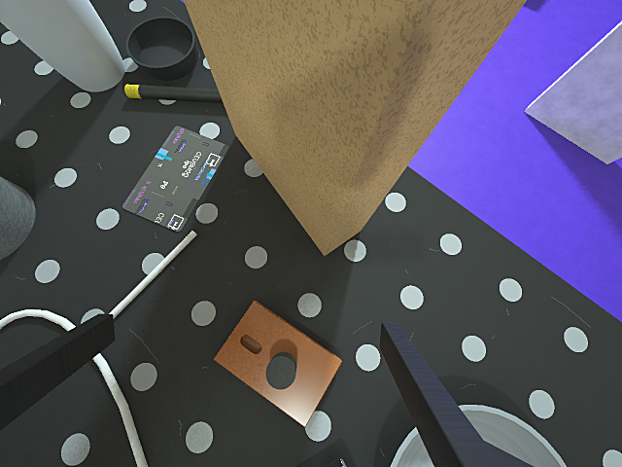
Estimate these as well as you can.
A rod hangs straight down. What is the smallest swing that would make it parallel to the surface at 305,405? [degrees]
Around 90 deg
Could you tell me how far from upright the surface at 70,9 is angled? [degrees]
Around 1 deg
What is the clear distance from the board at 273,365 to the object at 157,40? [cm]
Around 22 centimetres
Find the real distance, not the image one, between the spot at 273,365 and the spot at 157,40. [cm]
Around 31 centimetres
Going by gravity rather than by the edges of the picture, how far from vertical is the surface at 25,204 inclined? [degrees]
Around 5 deg
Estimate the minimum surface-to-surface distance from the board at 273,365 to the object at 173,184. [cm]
Around 8 centimetres
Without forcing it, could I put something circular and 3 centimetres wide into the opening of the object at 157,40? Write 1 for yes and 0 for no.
1
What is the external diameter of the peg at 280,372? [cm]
Around 2 centimetres
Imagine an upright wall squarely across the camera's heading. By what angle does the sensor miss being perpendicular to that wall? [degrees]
Around 16 deg
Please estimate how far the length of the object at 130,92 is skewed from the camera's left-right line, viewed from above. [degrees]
Around 2 deg
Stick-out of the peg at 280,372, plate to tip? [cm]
Around 2 centimetres
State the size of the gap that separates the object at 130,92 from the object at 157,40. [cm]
Around 1 centimetre
